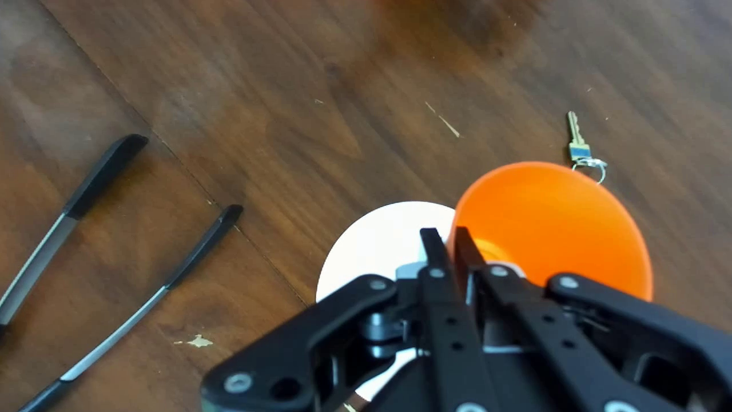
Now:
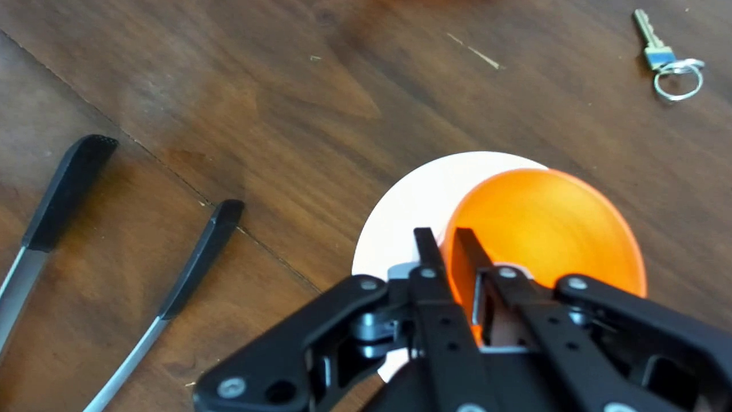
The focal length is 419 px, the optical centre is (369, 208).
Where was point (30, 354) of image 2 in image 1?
[50, 299]
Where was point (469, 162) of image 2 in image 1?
[424, 208]
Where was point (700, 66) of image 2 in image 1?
[604, 166]
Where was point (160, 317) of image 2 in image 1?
[165, 287]
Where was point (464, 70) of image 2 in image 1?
[432, 133]
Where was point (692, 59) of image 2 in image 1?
[599, 160]
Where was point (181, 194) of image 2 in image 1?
[193, 191]
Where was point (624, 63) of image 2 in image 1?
[553, 151]
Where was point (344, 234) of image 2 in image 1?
[318, 245]
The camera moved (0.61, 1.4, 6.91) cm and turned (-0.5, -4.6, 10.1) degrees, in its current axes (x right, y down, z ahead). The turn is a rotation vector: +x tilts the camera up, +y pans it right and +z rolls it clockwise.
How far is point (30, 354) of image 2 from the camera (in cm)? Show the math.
In image 1: (50, 299)
Lens distortion: small
Without the rotation = (50, 299) rotated by (0.5, 4.6, -10.1) degrees = (120, 339)
Shift in x = 120 − 30 = 90 px
Pixels from centre = 120 − 369 = -249 px
Depth = (focal length × move right − pixels from centre × move ahead) / shift = (419 × 0.61 − (-249) × 6.91) / 90 = (255.59 − (-1720.59)) / 90 = 1976.18 / 90 = 22.0 cm
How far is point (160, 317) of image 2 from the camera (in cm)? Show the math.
In image 1: (165, 287)
Lens distortion: small
Without the rotation = (165, 287) rotated by (0.5, 4.6, -10.1) degrees = (221, 311)
Shift in x = 221 − 160 = 61 px
Pixels from centre = 221 − 369 = -148 px
Depth = (focal length × move right − pixels from centre × move ahead) / shift = (419 × 0.61 − (-148) × 6.91) / 61 = (255.59 − (-1022.68)) / 61 = 1278.27 / 61 = 21.0 cm
